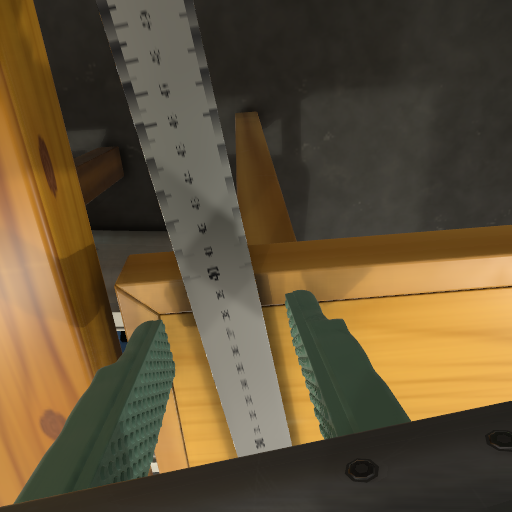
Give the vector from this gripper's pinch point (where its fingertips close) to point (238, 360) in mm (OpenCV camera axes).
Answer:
(3, 15, 14)

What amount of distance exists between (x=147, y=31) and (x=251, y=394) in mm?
154

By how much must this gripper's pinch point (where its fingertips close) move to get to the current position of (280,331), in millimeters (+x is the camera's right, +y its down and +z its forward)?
(22, 3, 19)

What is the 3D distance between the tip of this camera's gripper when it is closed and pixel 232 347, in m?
0.013

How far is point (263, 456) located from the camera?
0.230 feet

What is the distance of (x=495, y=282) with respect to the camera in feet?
0.639

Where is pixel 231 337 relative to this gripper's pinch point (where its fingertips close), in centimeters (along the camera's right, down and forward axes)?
(0.0, 0.3, 0.8)

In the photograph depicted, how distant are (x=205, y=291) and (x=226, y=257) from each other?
1.7 cm

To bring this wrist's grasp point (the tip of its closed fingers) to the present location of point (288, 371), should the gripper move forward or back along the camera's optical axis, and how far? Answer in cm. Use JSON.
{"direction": "forward", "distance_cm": 2.9}

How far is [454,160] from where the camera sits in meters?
0.953

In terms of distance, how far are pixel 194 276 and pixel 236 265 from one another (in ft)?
0.056

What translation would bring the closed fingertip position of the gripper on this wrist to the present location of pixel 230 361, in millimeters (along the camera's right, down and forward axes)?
(0, 15, 13)

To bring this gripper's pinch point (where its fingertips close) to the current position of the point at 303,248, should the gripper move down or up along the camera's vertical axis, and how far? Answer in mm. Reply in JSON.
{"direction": "up", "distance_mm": 35}

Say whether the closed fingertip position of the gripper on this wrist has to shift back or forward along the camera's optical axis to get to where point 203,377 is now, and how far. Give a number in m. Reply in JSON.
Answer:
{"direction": "forward", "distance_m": 0.029}

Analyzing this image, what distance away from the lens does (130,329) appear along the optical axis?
0.197 metres

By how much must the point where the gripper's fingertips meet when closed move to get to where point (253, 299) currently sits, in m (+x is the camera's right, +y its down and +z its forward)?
(0.010, -0.014, 0.001)

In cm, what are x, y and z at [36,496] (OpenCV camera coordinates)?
(-4.3, 4.8, 8.8)

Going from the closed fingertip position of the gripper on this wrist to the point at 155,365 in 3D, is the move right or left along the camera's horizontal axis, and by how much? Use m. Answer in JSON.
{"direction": "left", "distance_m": 0.024}

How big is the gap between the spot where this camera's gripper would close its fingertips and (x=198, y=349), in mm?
29

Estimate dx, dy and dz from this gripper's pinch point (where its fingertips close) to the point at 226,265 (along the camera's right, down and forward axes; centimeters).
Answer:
(-0.1, -2.8, -0.8)
